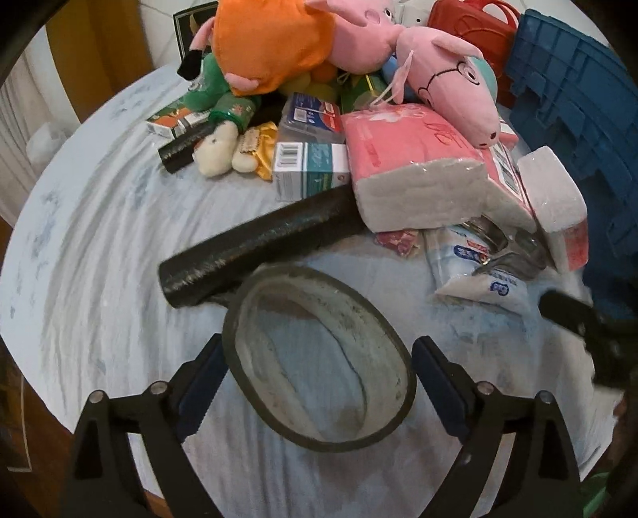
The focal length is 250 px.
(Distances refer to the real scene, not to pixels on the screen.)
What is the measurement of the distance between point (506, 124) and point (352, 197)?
28.7cm

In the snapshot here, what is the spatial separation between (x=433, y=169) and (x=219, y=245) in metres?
0.135

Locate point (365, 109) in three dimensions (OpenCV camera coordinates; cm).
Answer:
(4.0, -12.9, 18.0)

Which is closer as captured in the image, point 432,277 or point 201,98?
point 432,277

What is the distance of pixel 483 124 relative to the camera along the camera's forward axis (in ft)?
0.440

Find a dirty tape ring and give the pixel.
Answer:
[319,359]

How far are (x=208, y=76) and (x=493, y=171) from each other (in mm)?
285

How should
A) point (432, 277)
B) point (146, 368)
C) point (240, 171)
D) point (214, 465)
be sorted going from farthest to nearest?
point (240, 171) → point (432, 277) → point (146, 368) → point (214, 465)

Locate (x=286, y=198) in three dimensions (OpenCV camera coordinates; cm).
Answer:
(-2.5, -4.8, 19.1)

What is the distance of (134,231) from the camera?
175 millimetres

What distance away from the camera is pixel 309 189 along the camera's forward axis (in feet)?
0.596

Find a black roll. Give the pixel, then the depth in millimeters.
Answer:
[259, 247], 151 millimeters

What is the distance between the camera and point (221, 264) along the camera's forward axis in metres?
0.144

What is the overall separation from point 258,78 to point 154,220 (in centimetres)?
15.3

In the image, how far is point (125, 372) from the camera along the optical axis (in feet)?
0.397

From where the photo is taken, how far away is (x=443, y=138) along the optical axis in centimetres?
12.4

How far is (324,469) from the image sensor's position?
0.106 m

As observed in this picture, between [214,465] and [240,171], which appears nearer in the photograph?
[214,465]

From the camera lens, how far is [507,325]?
153 mm

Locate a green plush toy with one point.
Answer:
(223, 120)
